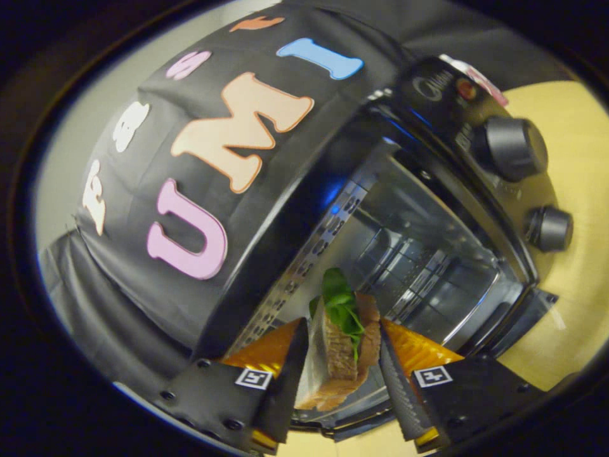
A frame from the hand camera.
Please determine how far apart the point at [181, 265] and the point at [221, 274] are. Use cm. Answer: about 15.3 centimetres
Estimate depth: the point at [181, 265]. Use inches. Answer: about 23.4 inches
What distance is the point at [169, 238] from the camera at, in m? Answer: about 0.578 metres
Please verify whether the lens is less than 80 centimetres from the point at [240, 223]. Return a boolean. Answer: true
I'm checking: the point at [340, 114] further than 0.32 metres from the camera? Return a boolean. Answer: true
